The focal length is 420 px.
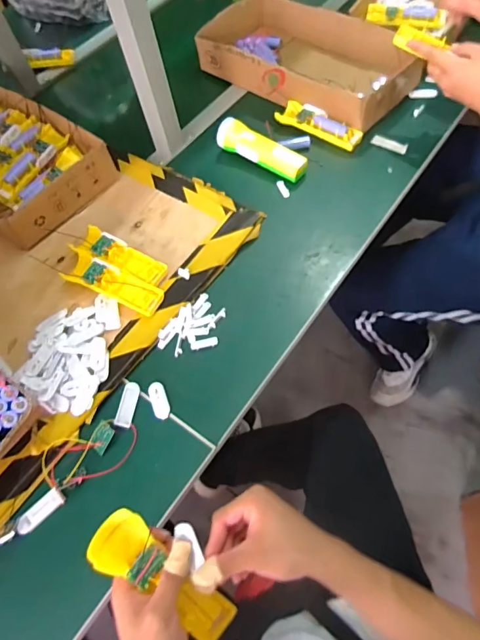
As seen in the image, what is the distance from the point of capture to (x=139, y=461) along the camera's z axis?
0.539 metres

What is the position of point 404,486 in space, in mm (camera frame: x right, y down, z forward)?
(474, 480, 1215)

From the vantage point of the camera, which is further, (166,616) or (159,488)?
(159,488)

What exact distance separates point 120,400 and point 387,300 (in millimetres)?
604

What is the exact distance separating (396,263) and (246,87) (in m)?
0.474

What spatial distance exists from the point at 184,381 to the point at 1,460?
24.2 centimetres

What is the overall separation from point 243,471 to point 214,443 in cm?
54.2

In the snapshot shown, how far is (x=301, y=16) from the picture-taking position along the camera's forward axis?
889mm

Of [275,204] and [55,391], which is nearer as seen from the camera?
[55,391]

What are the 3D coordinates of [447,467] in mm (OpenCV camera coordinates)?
(586, 416, 1193)

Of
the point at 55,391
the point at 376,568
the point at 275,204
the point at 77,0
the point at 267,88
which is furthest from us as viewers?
the point at 77,0

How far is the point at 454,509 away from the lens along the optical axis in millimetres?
1141

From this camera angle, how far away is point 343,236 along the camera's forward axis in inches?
26.13

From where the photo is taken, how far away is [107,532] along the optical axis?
39.7 cm

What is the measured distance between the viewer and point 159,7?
4.118 ft

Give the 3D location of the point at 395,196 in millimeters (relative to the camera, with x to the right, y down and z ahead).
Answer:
(250, -200, 682)

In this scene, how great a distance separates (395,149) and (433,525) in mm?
986

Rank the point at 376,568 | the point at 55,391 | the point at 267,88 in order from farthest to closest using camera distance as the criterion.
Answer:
the point at 267,88
the point at 55,391
the point at 376,568

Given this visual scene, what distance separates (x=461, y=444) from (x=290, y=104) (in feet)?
3.317

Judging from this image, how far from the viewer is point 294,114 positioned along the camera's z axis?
0.787 m

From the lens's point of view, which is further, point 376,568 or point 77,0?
point 77,0

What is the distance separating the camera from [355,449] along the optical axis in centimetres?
70.2

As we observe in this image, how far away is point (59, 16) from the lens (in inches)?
43.11
